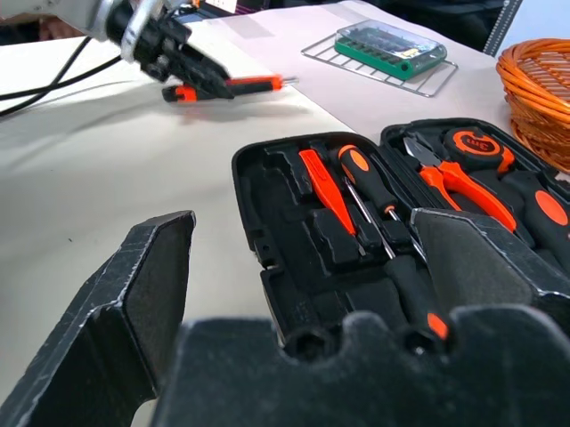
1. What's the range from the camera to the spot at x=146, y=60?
The spot at x=146, y=60 sits about 34.3 cm away.
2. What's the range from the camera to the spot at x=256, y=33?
The spot at x=256, y=33 sits about 60.0 cm away.
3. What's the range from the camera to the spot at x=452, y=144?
The spot at x=452, y=144 sits about 32.5 cm away.
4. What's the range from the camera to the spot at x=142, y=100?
The spot at x=142, y=100 sits about 40.1 cm away.
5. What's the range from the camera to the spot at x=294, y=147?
The spot at x=294, y=147 sits about 31.7 cm away.
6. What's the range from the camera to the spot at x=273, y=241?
The spot at x=273, y=241 sits about 24.3 cm away.
